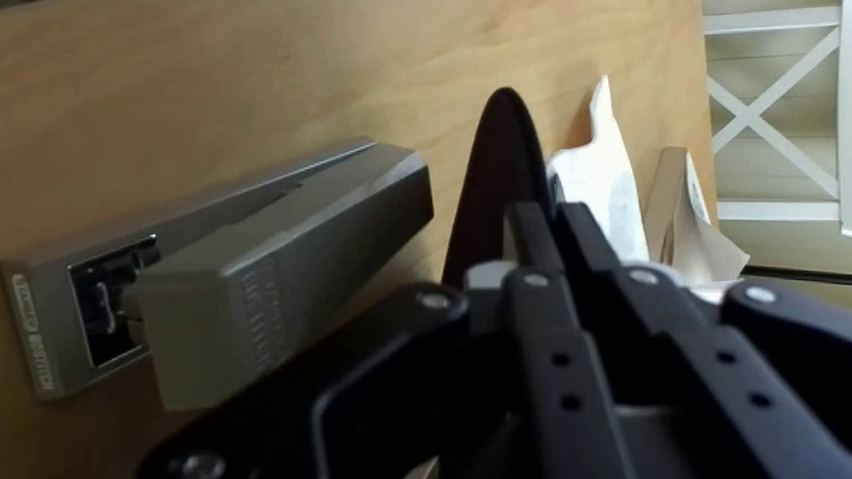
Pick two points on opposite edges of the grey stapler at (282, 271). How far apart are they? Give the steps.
Actual span: about 12.6 cm
Edge pixels: (27, 360), (427, 222)
Span in pixels = sqrt((427 - 27)^2 + (360 - 222)^2) = 423 px
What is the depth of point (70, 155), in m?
0.197
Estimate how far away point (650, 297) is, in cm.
12.2
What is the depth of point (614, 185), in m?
0.488
